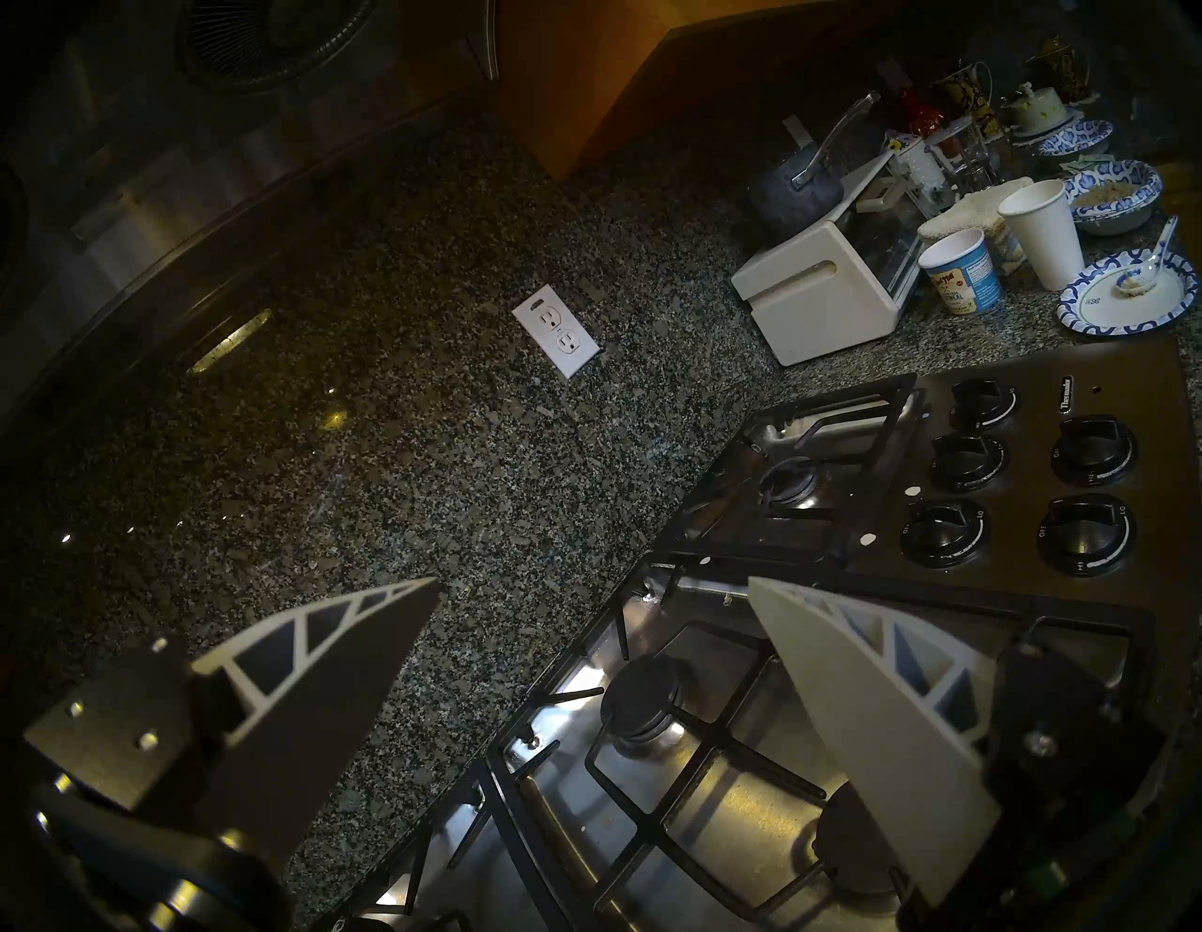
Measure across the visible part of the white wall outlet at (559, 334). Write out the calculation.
True size ~ 11.1 cm
Opposite edges: (529, 297), (583, 363)
Size in pixels = sqrt((583 - 529)**2 + (363 - 297)**2) = 85 px
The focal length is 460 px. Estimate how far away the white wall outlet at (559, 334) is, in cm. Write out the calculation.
Depth = focal length * true size / size in pixels = 460 * 11.1 / 85 = 60.1 cm
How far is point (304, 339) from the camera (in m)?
0.464
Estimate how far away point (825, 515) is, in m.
0.411
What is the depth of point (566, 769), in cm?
37.1
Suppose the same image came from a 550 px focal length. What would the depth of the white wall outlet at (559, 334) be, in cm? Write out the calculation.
Depth = focal length * true size / size in pixels = 550 * 11.1 / 85 = 71.8 cm
